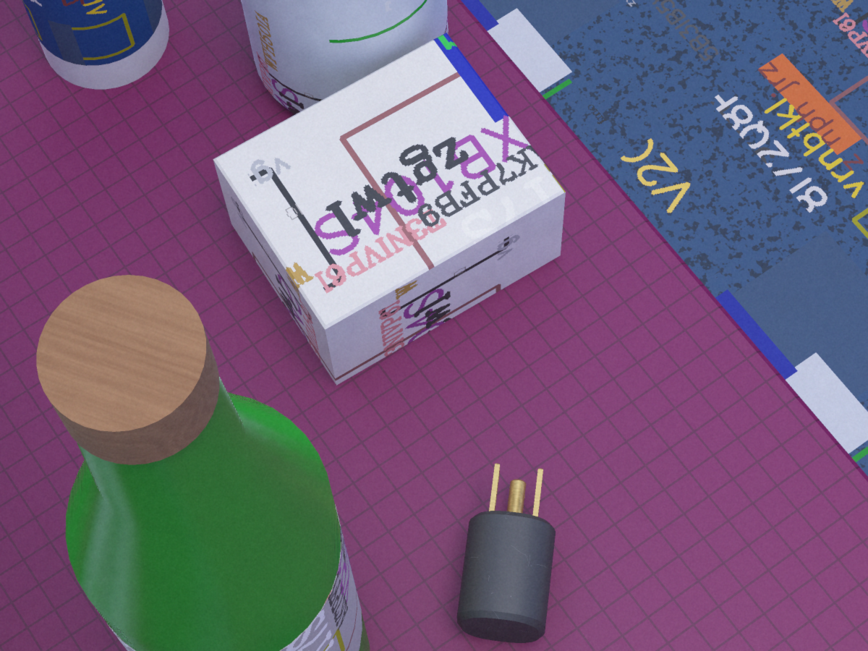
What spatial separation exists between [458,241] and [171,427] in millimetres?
226

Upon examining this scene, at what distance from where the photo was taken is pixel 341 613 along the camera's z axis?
17.32 inches

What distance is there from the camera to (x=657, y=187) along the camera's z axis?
1316mm

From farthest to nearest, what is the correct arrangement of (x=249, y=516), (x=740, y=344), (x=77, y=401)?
1. (x=740, y=344)
2. (x=249, y=516)
3. (x=77, y=401)

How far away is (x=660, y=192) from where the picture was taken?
131.4 centimetres

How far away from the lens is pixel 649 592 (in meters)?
0.532

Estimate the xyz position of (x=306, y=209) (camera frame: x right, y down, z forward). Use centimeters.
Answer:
(-3.8, -3.5, 53.7)

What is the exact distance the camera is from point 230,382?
56.3 centimetres

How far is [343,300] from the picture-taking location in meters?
0.524

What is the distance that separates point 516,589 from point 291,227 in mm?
126

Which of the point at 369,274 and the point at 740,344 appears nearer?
the point at 369,274

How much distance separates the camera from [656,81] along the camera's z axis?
1.352 metres

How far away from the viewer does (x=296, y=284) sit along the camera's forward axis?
527mm

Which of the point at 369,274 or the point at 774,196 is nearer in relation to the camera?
the point at 369,274

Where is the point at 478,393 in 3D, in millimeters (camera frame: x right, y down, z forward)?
(14, 21, 559)

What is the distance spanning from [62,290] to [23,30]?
0.102 meters

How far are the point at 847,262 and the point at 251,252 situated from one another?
79.3 centimetres
